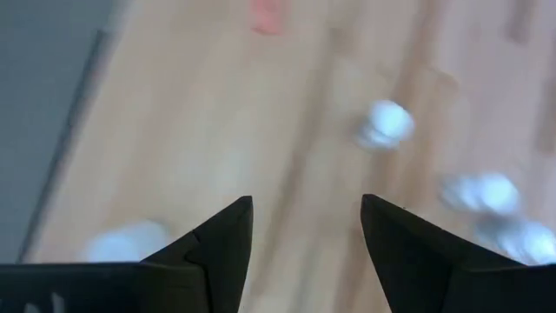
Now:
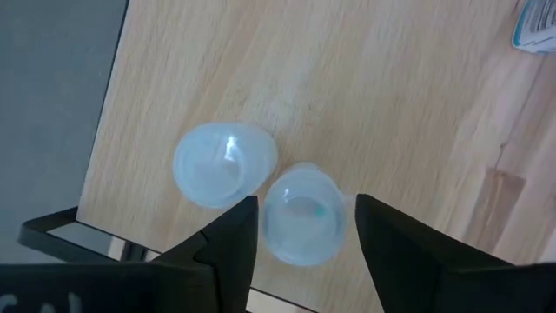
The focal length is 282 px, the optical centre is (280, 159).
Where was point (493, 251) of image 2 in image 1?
[359, 293]
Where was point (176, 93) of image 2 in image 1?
[98, 199]
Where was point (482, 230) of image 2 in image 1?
[350, 277]
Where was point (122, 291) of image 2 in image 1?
on the gripper
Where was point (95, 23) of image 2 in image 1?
[50, 92]
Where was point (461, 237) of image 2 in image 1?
[336, 283]
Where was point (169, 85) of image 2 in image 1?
[94, 194]
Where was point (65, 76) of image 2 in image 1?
[12, 139]
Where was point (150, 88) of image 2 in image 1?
[80, 196]
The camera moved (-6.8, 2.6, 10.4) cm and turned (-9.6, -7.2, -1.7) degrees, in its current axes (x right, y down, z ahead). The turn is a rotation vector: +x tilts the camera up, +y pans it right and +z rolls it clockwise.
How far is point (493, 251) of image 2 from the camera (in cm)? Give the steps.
In image 1: (359, 293)
Lens distortion: small
Without the rotation = (359, 293) rotated by (9.6, 7.2, 1.7) degrees = (389, 246)
Shift in x = 389 - 493 = -104 px
Pixels from centre = 389 - 280 = 109 px
Depth = (focal length × move right - pixels from centre × move ahead) / shift = (282 × (-6.8) - 109 × 10.4) / (-104) = (-1917.6 - 1133.6) / (-104) = -3051.2 / (-104) = 29.3 cm
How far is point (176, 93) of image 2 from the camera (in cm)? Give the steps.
In image 1: (98, 199)
Lens distortion: small
Without the rotation = (98, 199) rotated by (9.6, 7.2, 1.7) degrees = (146, 146)
Shift in y = 146 - 93 = 53 px
Pixels from centre = 146 - 159 = -13 px
Depth = (focal length × move down - pixels from centre × move ahead) / shift = (282 × 2.6 - (-13) × 10.4) / 53 = (733.2 - (-135.2)) / 53 = 868.4 / 53 = 16.4 cm
